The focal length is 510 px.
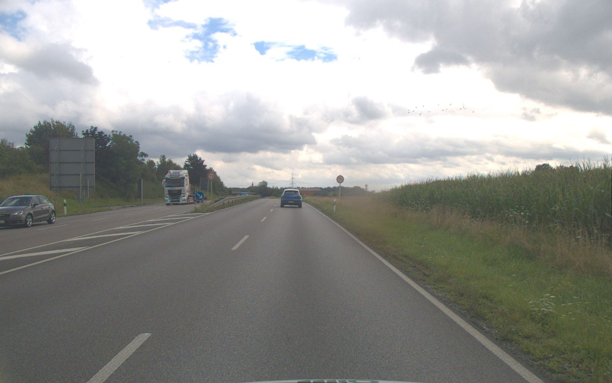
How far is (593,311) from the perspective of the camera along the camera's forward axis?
7.07 metres

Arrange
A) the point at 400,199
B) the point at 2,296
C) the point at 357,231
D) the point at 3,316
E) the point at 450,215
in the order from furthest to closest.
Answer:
the point at 400,199 > the point at 450,215 > the point at 357,231 > the point at 2,296 > the point at 3,316

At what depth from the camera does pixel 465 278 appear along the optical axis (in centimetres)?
908

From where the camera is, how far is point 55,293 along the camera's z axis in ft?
24.8

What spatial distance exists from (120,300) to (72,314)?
33.1 inches

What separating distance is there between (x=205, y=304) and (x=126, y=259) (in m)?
5.31

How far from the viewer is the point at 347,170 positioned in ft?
136

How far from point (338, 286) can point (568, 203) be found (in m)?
8.08

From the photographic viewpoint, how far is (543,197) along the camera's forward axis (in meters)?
14.9

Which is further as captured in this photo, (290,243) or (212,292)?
(290,243)

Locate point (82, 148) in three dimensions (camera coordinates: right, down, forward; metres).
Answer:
(-19.74, -3.25, 44.48)

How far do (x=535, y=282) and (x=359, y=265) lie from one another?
3.38 metres

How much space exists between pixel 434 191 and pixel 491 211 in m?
7.13

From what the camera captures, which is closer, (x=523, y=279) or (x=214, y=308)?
(x=214, y=308)

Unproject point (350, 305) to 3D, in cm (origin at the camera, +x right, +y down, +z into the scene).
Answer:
(54, 152, 699)

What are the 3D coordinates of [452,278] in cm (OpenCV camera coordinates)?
(259, 156, 938)

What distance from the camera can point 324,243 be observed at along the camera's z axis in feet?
50.6

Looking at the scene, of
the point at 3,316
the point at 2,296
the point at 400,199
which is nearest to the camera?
the point at 3,316

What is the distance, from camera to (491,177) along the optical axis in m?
24.3

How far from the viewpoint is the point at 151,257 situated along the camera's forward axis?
11709mm

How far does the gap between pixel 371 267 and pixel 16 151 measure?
2583 inches

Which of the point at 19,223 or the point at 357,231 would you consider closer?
the point at 357,231

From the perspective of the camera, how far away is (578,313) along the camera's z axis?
6.64 metres
